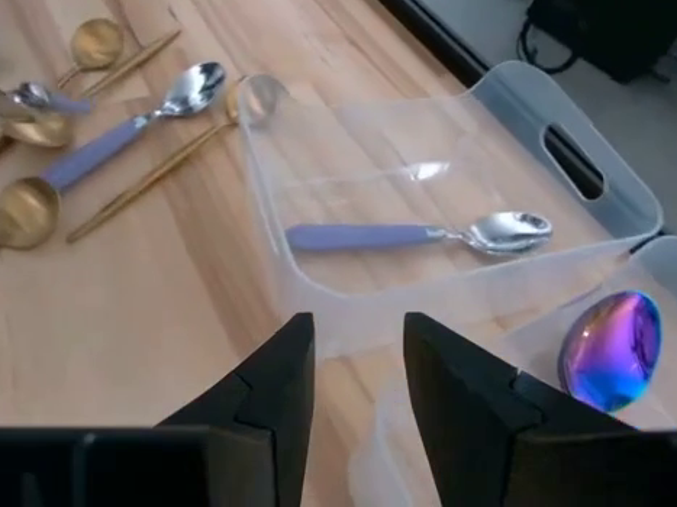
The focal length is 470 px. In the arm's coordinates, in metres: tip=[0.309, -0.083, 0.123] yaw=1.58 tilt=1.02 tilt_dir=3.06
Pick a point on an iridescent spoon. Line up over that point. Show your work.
Iridescent spoon: at (609, 354)
Where the gripper would land: (302, 462)
Offset right in the picture ~ 0.146 m
Offset up in the picture ~ 0.047 m
Picture right, in the arm's axes = (cos(yaw), sin(yaw)) = (cos(1.58), sin(1.58)) = (-0.009, 1.000)
Picture up, in the arm's axes = (-sin(yaw), cos(yaw)) = (-1.000, -0.009)
Move = offset right * picture right + offset up * picture up = 0.146 * (-0.009, 1.000) + 0.047 * (-1.000, -0.009) = (-0.048, 0.146) m
Goal = tip + move = (0.309, -0.083) + (-0.048, 0.146) = (0.261, 0.063) m
Length of the move = sqrt((-0.048)**2 + 0.146**2) = 0.154 m
Lined up to begin with (within 0.02 m)? 0.154 >= 0.02, so no
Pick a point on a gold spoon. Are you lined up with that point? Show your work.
Gold spoon: at (26, 210)
Where the gripper would land: (302, 462)
Offset right in the picture ~ -0.152 m
Offset up in the picture ~ 0.113 m
Picture right, in the arm's axes = (cos(yaw), sin(yaw)) = (cos(1.58), sin(1.58)) = (-0.009, 1.000)
Picture up, in the arm's axes = (-sin(yaw), cos(yaw)) = (-1.000, -0.009)
Move = offset right * picture right + offset up * picture up = -0.152 * (-0.009, 1.000) + 0.113 * (-1.000, -0.009) = (-0.112, -0.153) m
Goal = tip + move = (0.309, -0.083) + (-0.112, -0.153) = (0.197, -0.236) m
Length of the move = sqrt((-0.112)**2 + (-0.153)**2) = 0.190 m
Lined up (within 0.02 m)? 0.190 >= 0.02, so no
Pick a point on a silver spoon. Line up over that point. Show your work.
Silver spoon: at (509, 232)
Where the gripper would land: (302, 462)
Offset right in the picture ~ 0.122 m
Offset up in the picture ~ 0.132 m
Picture right, in the arm's axes = (cos(yaw), sin(yaw)) = (cos(1.58), sin(1.58)) = (-0.009, 1.000)
Picture up, in the arm's axes = (-sin(yaw), cos(yaw)) = (-1.000, -0.009)
Move = offset right * picture right + offset up * picture up = 0.122 * (-0.009, 1.000) + 0.132 * (-1.000, -0.009) = (-0.133, 0.121) m
Goal = tip + move = (0.309, -0.083) + (-0.133, 0.121) = (0.176, 0.038) m
Length of the move = sqrt((-0.133)**2 + 0.121**2) = 0.180 m
Lined up to begin with (within 0.02 m)? 0.180 >= 0.02, so no
